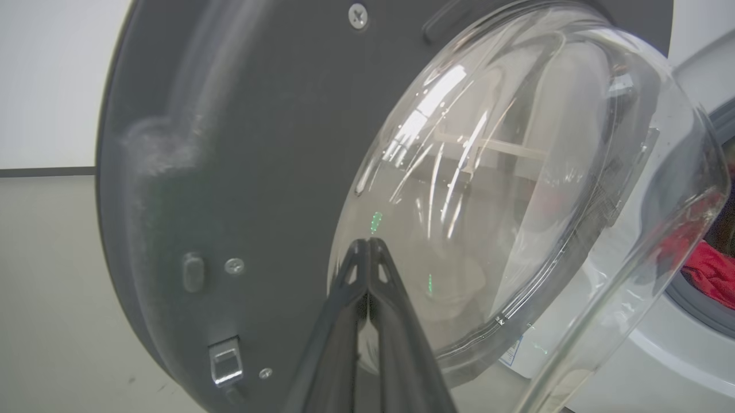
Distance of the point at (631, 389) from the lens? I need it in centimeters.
Roughly 40.9 centimeters from the viewpoint.
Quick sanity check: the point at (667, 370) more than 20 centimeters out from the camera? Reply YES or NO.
YES
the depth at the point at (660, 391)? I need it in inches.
I'd estimate 15.1 inches.
